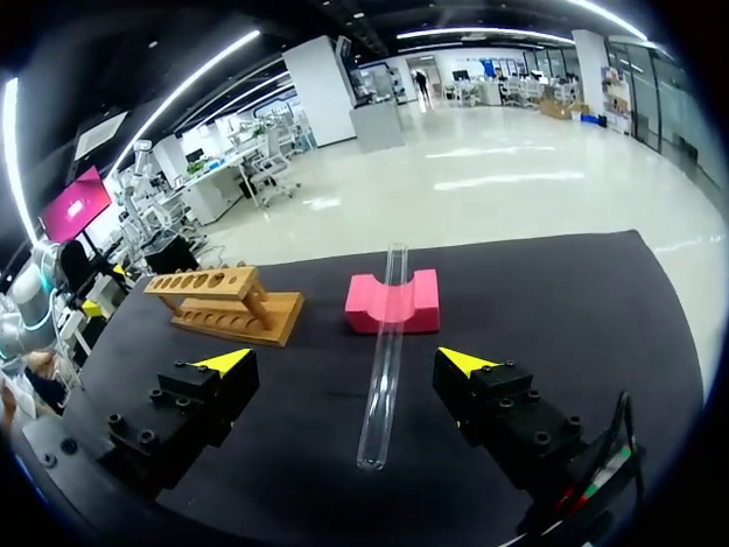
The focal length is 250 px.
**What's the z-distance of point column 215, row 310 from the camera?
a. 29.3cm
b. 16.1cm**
a. 29.3cm

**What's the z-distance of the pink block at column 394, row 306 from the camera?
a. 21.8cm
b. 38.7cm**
a. 21.8cm

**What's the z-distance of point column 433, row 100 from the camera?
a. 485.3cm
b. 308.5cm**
a. 485.3cm

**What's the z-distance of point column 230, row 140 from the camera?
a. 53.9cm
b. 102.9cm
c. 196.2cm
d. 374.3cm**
d. 374.3cm

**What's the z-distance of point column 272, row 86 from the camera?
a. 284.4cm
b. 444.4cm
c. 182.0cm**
b. 444.4cm

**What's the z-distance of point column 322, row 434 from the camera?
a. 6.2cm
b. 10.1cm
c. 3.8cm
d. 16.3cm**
d. 16.3cm

